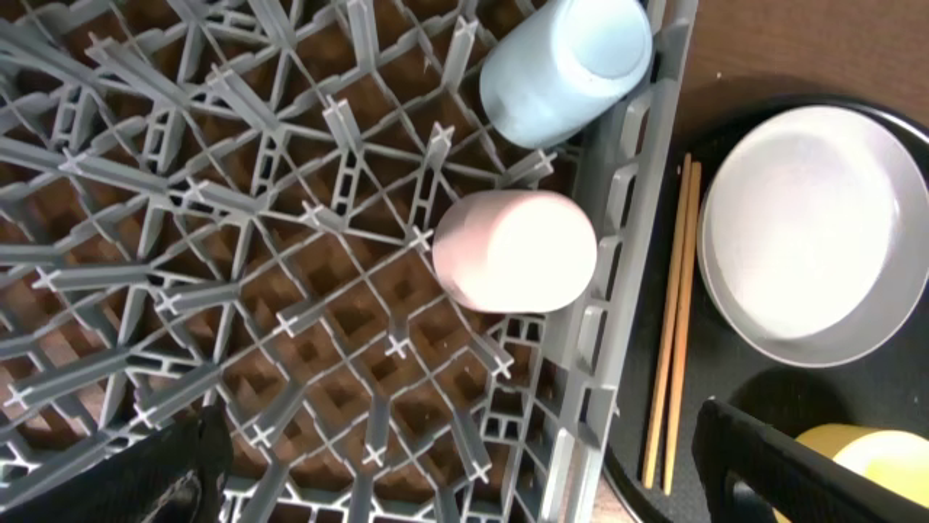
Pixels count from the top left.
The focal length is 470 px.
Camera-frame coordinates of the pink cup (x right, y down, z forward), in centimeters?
2.3, -0.7, 22.0

